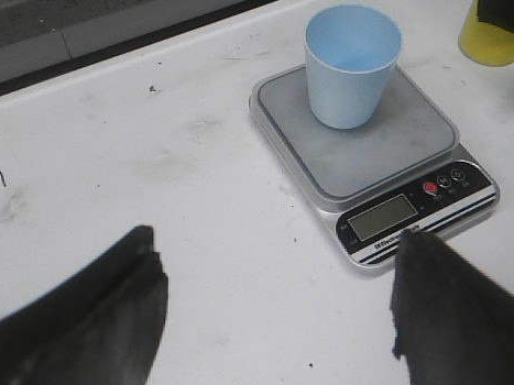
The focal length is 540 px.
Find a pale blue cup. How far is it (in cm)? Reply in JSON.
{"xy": [352, 40], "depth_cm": 44.0}
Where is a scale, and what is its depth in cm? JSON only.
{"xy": [391, 175], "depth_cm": 43.5}
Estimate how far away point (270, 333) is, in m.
0.392
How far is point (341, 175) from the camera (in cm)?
43.2
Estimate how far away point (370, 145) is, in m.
0.451
